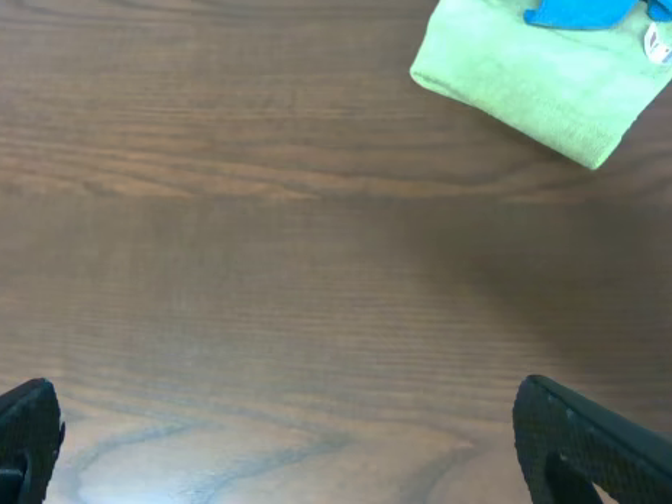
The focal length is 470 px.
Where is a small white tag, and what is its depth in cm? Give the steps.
Location: (662, 54)
Endpoints: (646, 34), (668, 61)
Size in pixels = sqrt((668 - 646)^2 + (61 - 34)^2) = 35 px
True size ≈ 2.9 cm
Distance from the camera = focal length * true size / size in pixels = 470 * 2.9 / 35 = 38.9 cm
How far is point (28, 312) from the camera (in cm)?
37.6
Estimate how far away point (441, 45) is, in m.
0.399
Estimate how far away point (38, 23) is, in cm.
49.8
